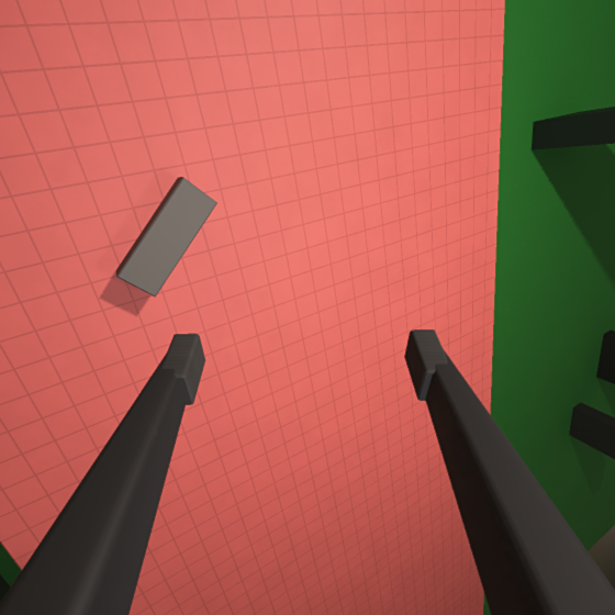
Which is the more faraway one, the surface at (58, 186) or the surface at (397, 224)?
The surface at (397, 224).
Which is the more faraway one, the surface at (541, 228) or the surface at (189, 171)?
The surface at (541, 228).
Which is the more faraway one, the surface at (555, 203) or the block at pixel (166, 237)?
The surface at (555, 203).
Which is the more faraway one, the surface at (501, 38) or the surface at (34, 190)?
The surface at (501, 38).
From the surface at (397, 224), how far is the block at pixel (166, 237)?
12 inches.
